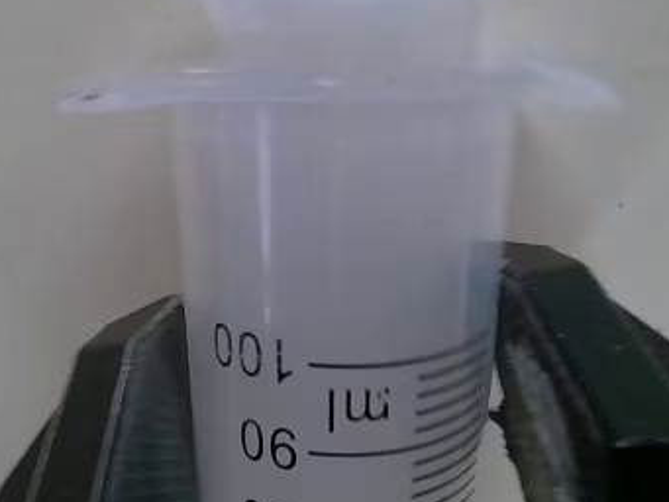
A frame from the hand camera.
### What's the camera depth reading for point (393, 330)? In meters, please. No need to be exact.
Approximately 0.08 metres.

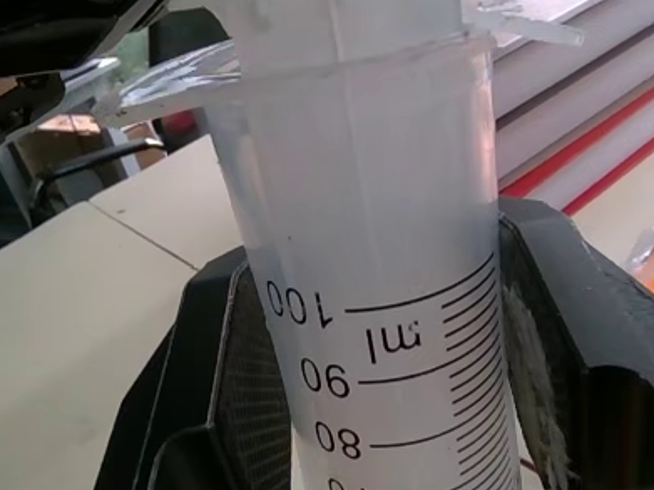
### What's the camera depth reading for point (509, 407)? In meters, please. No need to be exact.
Approximately 0.09 metres.

